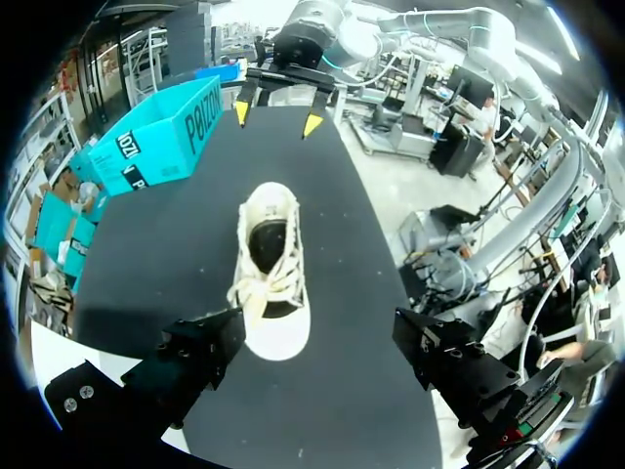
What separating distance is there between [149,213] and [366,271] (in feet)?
1.437

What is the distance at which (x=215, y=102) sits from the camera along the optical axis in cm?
48.1

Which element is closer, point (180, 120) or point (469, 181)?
point (180, 120)

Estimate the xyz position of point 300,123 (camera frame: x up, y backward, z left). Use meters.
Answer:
(0.369, -0.581, 0.056)

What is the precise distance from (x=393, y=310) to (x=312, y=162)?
362 mm

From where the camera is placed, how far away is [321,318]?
27.5cm

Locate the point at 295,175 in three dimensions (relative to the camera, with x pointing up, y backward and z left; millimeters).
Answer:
(139, -429, 49)

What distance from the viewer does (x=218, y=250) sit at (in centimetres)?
30.6

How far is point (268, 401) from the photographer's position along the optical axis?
19.9cm

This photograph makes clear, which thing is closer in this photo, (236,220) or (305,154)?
(236,220)

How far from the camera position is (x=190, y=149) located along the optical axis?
0.370m

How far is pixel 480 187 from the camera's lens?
2116 mm

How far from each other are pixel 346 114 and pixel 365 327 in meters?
2.700

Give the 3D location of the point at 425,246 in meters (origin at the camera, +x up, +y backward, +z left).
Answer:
(-0.035, -0.967, -0.554)

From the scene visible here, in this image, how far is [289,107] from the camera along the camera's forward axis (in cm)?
65.3

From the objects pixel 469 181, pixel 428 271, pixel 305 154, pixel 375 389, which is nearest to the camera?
pixel 375 389

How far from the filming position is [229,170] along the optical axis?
41.2cm

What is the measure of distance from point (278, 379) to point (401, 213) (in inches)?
59.50

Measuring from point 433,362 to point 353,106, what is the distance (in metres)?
3.322

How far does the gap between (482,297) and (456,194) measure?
1.425 metres

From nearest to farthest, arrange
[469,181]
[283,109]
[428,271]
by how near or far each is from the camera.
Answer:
[283,109] < [428,271] < [469,181]

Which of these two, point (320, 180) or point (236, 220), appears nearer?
point (236, 220)

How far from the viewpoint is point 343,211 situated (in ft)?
1.281
